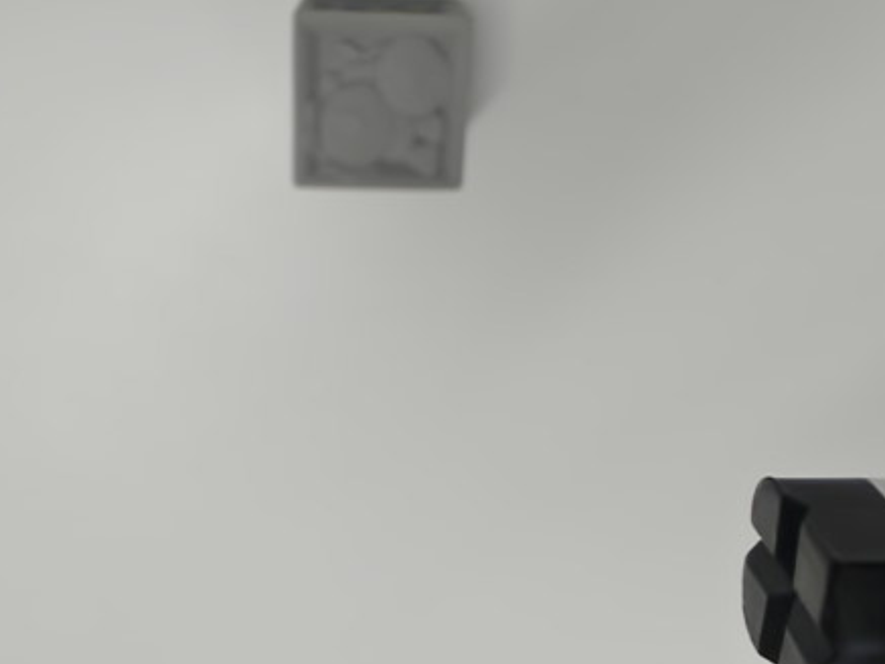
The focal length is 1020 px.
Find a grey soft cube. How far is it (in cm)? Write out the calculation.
Position in the image: (381, 63)
Endpoints: (296, 92), (466, 92)
Size in pixels = 466 - 296 = 170 px
Real size: about 5.2 cm
Distance from the camera = focal length * real size / size in pixels = 1020 * 5.2 / 170 = 31.2 cm
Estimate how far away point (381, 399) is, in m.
0.399
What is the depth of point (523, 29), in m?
0.354
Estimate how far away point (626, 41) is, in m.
0.355
